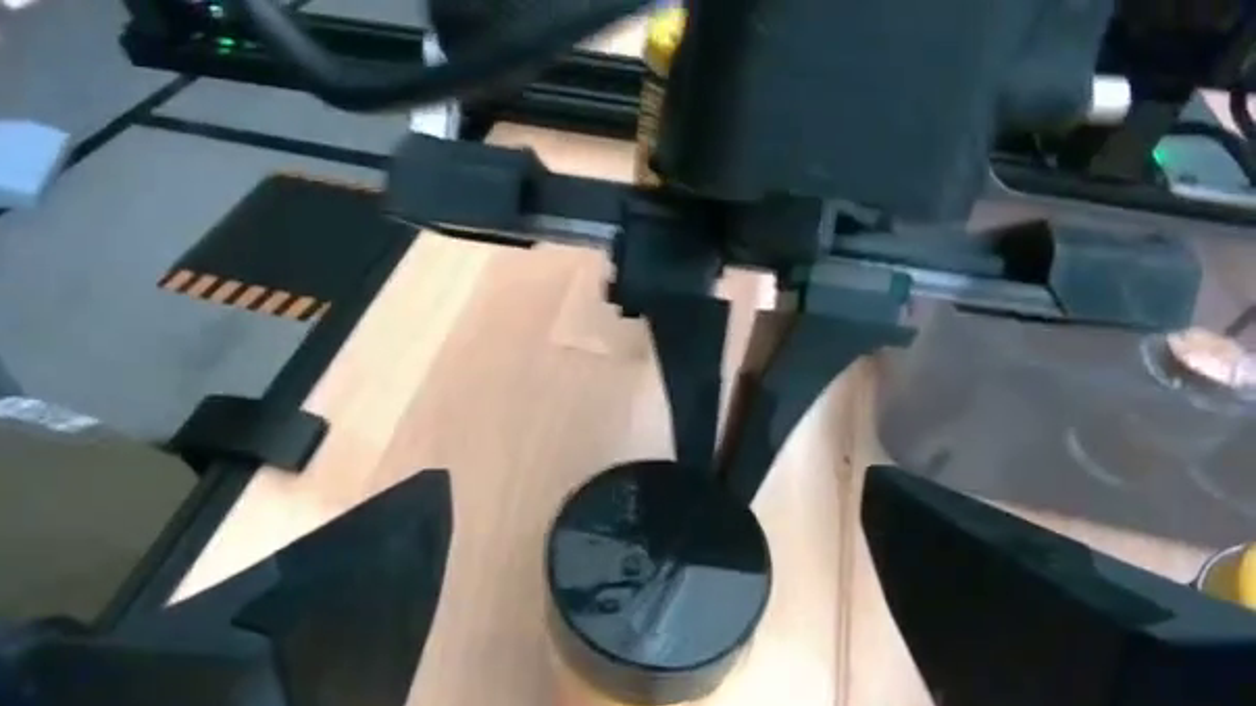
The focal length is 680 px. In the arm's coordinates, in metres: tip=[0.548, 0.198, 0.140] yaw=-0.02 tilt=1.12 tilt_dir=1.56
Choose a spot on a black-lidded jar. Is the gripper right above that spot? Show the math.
Black-lidded jar: pixel (657, 584)
Spot straight below the gripper: (650, 571)
Gap right in the image ≈ 0.001 m
Gap up in the image ≈ -0.002 m
Image right, in the arm's axes = (cos(yaw), sin(yaw)) = (cos(-0.02), sin(-0.02)) = (1.000, -0.020)
Image up, in the arm's axes = (-sin(yaw), cos(yaw)) = (0.020, 1.000)
Move = gap right * image right + gap up * image up = 0.001 * (1.000, -0.020) + (-0.002) * (0.020, 1.000) = (0.001, -0.002) m
New position = tip + move = (0.548, 0.198) + (0.001, -0.002) = (0.549, 0.196) m
Distance to move = sqrt(0.001^2 + (-0.002)^2) = 0.002 m
Lined up (within 0.02 m)? 0.002 < 0.02, so yes
